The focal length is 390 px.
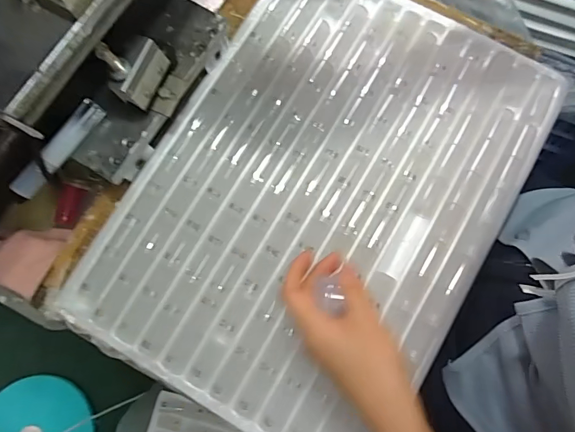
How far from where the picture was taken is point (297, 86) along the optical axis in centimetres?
41.6

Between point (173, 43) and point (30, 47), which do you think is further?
point (173, 43)

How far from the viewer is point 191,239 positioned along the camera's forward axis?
0.389 metres

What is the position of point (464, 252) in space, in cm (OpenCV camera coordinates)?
(17.2, 3.6, 36.4)

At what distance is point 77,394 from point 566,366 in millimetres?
1101

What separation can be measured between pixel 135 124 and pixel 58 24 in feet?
0.372

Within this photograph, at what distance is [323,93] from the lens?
41.3 centimetres

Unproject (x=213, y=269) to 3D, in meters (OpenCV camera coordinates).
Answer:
(-0.069, 0.051, 0.379)

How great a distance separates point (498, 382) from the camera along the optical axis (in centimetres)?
34.6

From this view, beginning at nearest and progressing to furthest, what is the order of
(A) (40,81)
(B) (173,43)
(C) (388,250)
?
(A) (40,81) < (C) (388,250) < (B) (173,43)

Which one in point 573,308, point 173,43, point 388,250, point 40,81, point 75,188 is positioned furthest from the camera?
point 75,188

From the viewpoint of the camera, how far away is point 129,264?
1.276 feet

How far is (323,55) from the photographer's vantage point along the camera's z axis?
419mm

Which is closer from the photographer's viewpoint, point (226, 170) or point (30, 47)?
point (30, 47)

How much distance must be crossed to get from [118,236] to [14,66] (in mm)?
163

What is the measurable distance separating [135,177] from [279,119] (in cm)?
15.7

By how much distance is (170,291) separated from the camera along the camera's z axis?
0.377 meters

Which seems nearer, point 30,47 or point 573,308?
point 573,308

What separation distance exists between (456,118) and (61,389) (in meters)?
1.097

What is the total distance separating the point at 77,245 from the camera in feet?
1.375

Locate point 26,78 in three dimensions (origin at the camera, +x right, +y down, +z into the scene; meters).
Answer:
(-0.178, -0.094, 0.290)

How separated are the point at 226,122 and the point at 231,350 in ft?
0.737

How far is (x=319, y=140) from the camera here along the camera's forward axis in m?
0.400
